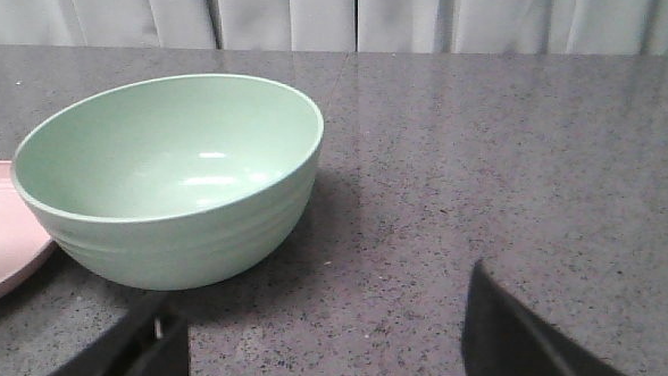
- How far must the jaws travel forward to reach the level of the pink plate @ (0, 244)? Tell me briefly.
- 29 centimetres.
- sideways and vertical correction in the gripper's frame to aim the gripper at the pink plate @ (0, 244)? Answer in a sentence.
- Go 24 centimetres to the left and 13 centimetres down.
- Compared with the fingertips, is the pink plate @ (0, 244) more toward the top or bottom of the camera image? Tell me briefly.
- The pink plate @ (0, 244) is nearer the top of the camera image than the fingertips.
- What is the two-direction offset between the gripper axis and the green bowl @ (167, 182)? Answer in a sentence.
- Aligning the claw with the green bowl @ (167, 182) in the gripper's own frame takes 12 centimetres to the left and 10 centimetres down.
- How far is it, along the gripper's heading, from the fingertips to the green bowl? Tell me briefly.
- The green bowl: 33 centimetres.
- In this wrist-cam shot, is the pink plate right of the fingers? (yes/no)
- no
